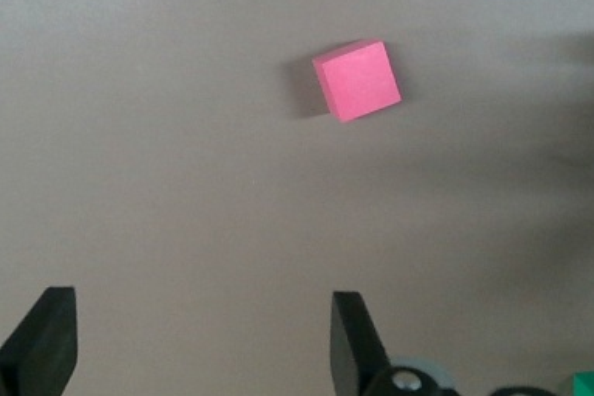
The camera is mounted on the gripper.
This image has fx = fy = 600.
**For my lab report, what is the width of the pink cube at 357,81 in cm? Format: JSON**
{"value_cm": 6.5}

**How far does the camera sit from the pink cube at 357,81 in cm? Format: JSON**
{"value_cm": 55.3}

